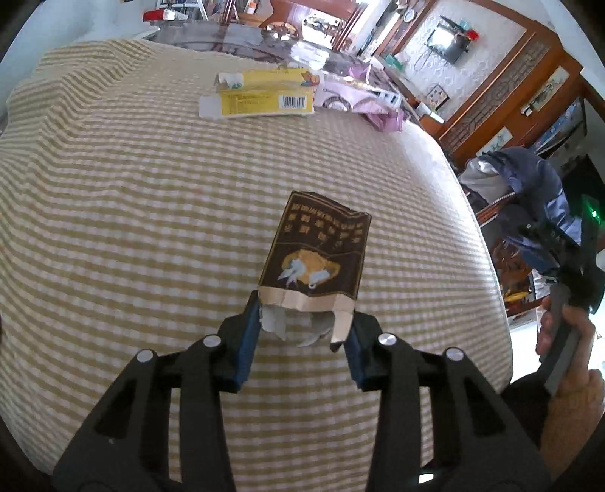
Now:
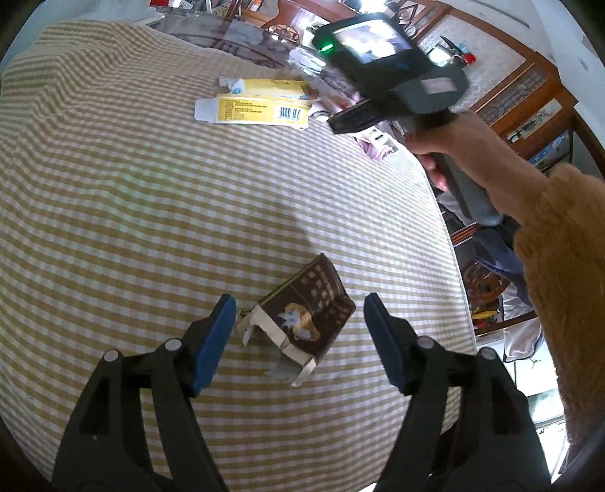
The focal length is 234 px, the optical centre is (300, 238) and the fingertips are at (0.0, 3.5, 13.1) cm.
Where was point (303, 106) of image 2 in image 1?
[306, 92]
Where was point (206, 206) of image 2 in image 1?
[216, 195]
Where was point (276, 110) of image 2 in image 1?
[279, 100]
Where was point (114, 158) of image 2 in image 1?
[123, 161]
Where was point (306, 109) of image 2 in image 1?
[310, 95]
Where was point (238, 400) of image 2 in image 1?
[256, 390]
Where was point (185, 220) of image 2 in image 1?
[196, 210]
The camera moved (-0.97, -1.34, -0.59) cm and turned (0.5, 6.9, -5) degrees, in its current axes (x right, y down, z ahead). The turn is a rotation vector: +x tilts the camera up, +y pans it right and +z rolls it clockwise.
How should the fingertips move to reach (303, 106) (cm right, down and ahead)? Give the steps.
Match in image 1: (306, 92)
Lens distortion: too large to triangulate
Depth: about 22.3 cm
Right of the camera: about 0.3 cm
Down from the camera: about -14.2 cm
Offset = (right, down, depth) - fingertips = (0.3, -14.2, 22.3) - (0.0, 3.5, 13.1) = (0.3, -17.7, 9.2) cm
Between the fingers? no
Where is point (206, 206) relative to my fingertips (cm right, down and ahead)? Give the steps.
Match in image 1: (216, 195)
Lens distortion: small
With the camera's turn undone = (216, 195) rotated by (-0.5, -6.9, 5) degrees = (187, 186)
Shift in y = 186 - 206 = -20 px
Pixels from centre = 186 - 238 = -52 px
Depth = (focal length * move down - pixels from centre * move ahead) / shift = (234 * (-1.34) - (-52) * (-0.59)) / (-20) = (-313.56 - 30.68) / (-20) = -344.24 / (-20) = 17.2 cm
Right of the camera: about -7.4 cm
Down from the camera: about -2.5 cm
Offset = (right, down, depth) - fingertips = (-7.4, -2.5, 17.2) - (0.0, 3.5, 13.1) = (-7.4, -6.0, 4.1) cm
Between the fingers? no
